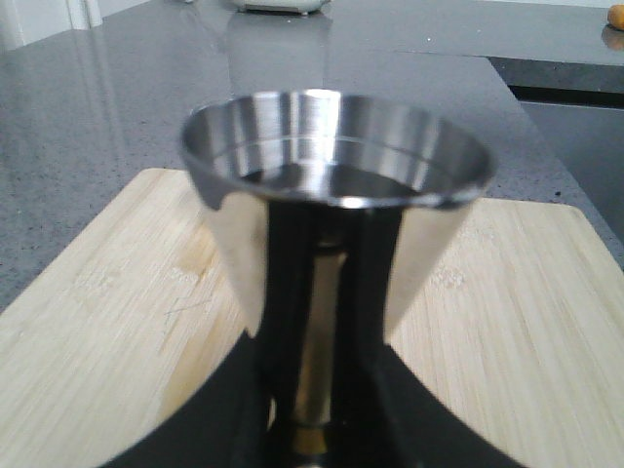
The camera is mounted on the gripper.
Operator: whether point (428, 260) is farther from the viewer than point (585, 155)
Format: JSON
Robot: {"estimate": false}
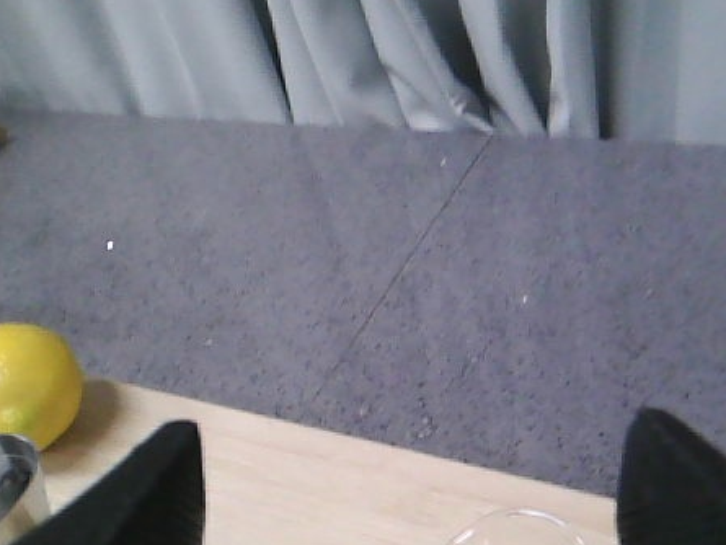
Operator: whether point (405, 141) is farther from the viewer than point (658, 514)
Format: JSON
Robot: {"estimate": true}
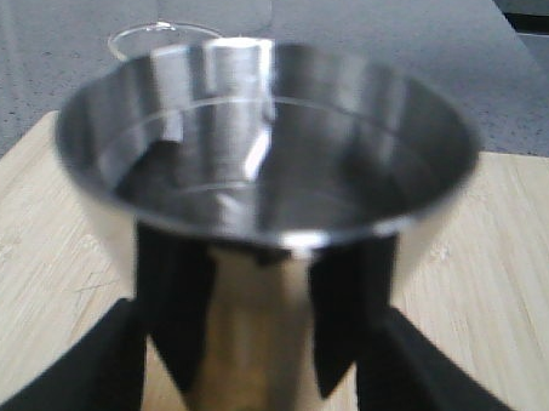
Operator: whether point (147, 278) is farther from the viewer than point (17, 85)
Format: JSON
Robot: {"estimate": false}
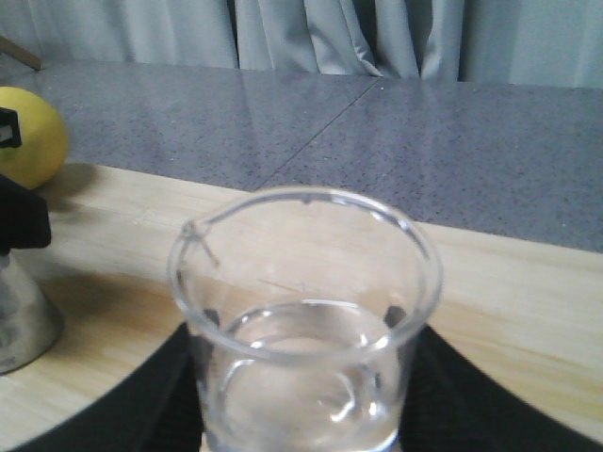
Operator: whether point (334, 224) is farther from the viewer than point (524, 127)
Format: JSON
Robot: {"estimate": false}
